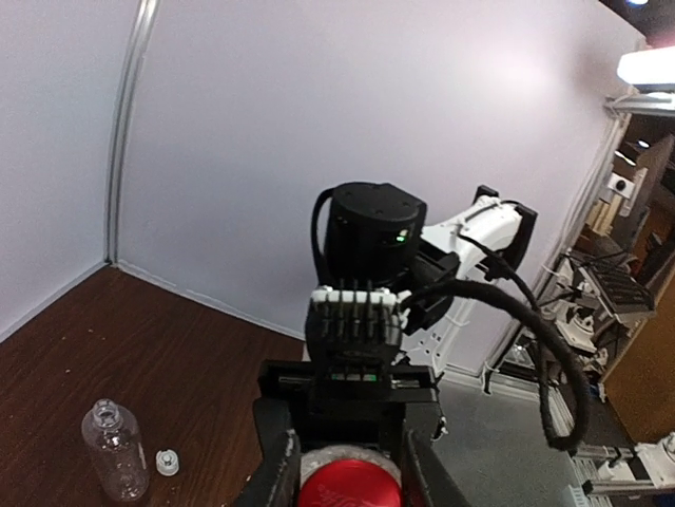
distance from camera to pixel (194, 294) in mm? Return JSON.
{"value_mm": 825}

distance from camera to pixel (45, 242) in mm? Return JSON.
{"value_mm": 543}

distance from camera to pixel (621, 128) in mm? Return JSON.
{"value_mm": 544}

distance from camera to pixel (348, 395) in mm? Return JSON.
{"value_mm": 173}

distance from camera to pixel (136, 335) in mm? Return JSON.
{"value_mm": 602}

distance from camera to pixel (363, 304) in mm? Return JSON.
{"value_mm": 127}

For this image, determine the depth of pixel (136, 205). [mm] Return JSON.
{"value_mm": 752}

